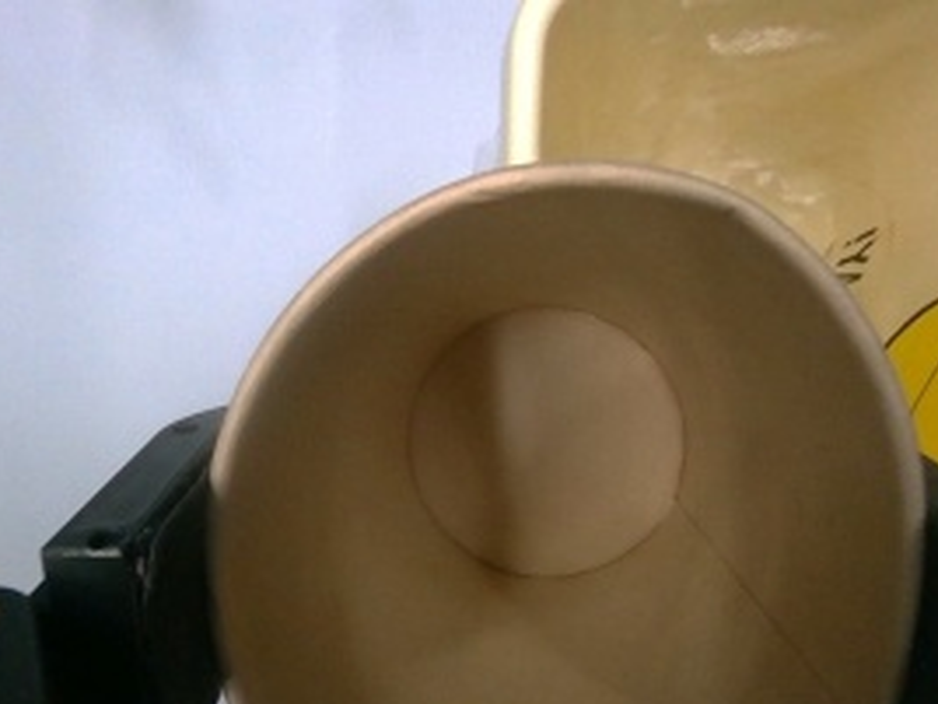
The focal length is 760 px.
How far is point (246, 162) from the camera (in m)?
0.33
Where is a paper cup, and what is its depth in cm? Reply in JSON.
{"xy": [565, 509], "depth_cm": 14.5}
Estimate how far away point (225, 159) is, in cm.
33.2
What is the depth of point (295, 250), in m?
0.33
